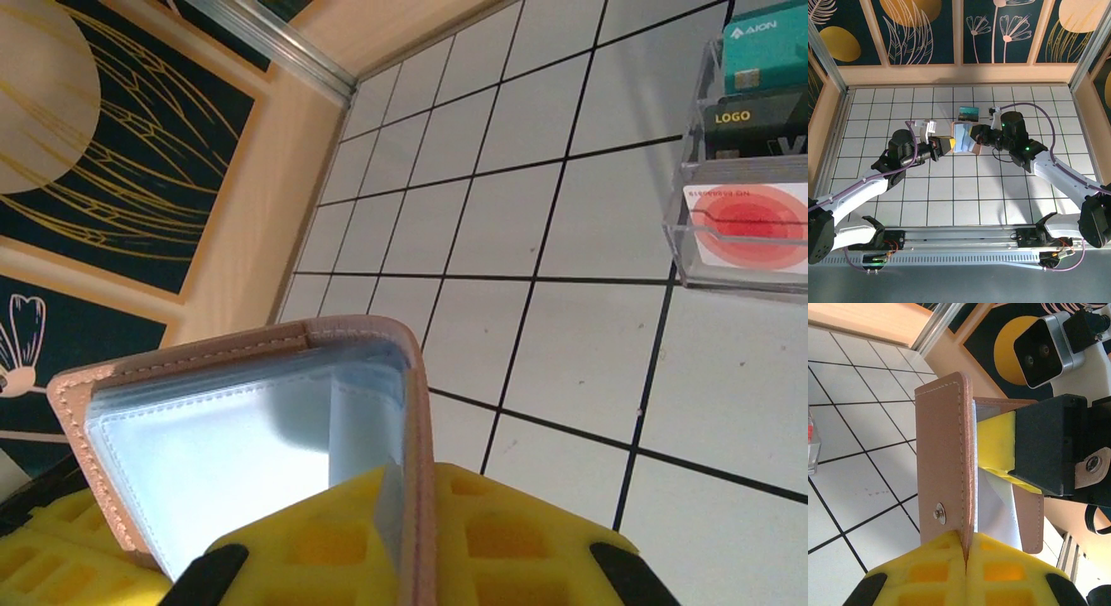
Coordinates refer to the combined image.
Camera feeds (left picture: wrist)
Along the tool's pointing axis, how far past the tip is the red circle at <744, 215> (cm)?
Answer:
16.3
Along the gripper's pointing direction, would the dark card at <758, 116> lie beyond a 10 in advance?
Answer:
No.
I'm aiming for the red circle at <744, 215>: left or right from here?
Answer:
right
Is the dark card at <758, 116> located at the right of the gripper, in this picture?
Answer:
Yes.
